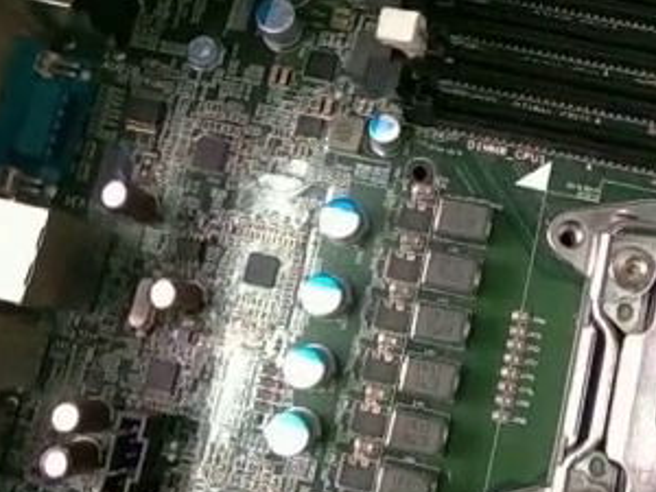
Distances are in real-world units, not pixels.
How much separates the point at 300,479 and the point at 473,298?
48 millimetres

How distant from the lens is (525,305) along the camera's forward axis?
0.168m

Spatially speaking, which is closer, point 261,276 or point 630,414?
point 630,414

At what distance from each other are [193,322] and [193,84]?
0.049 m

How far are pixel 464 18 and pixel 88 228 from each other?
0.084 m

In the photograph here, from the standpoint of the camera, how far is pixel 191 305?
6.90 inches

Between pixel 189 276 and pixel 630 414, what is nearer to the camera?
pixel 630 414

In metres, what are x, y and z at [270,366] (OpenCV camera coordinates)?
(-0.011, 0.023, 0.176)

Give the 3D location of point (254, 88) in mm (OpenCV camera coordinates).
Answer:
(-15, -33, 183)

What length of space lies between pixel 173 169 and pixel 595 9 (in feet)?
0.305

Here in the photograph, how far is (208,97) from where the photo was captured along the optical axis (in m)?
0.185

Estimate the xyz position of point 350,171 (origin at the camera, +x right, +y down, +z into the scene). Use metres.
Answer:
(0.005, -0.015, 0.178)

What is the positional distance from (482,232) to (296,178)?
0.040 m

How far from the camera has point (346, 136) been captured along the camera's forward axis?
0.177m

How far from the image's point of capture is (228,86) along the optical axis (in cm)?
18.5

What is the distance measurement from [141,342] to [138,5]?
0.071 meters

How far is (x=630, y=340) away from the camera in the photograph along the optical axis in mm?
159

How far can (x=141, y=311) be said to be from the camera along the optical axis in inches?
6.99

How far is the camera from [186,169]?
0.602ft

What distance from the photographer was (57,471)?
0.167 m

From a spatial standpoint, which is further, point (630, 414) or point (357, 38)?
point (357, 38)
